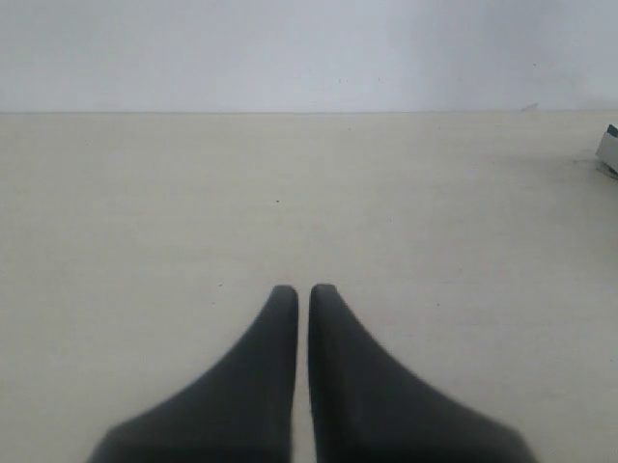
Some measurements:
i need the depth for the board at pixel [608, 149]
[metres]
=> About 0.551 metres.
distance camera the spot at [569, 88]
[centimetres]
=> It's roughly 68.6 centimetres from the lens.
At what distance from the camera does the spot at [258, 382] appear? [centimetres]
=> The spot at [258, 382] sits about 7.1 centimetres away.
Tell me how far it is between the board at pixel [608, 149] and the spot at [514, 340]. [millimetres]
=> 333 millimetres
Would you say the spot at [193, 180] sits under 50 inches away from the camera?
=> Yes
